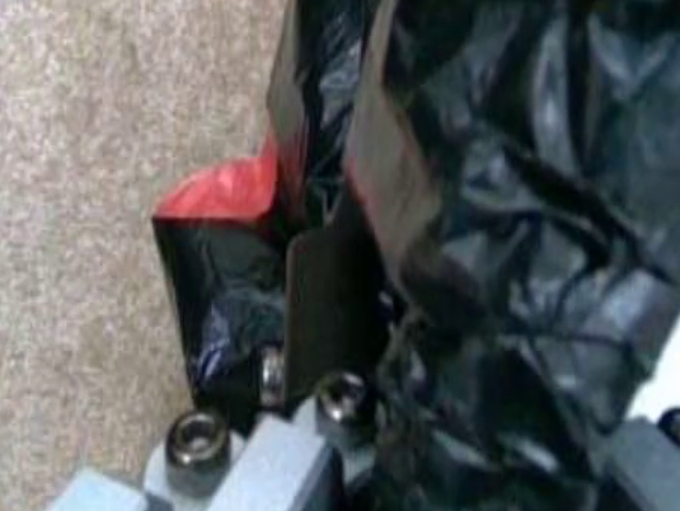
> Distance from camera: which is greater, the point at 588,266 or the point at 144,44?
The point at 144,44.
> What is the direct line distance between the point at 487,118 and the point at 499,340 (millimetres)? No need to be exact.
Approximately 15 mm.
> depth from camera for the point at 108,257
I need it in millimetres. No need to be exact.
Approximately 347 mm.
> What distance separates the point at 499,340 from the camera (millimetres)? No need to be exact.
Approximately 66 mm.
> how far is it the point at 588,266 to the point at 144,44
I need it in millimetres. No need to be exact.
Approximately 354 mm.
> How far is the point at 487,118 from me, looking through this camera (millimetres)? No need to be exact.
Approximately 65 mm.
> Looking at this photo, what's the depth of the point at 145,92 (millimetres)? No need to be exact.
Approximately 376 mm.
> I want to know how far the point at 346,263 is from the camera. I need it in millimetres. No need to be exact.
Approximately 115 mm.
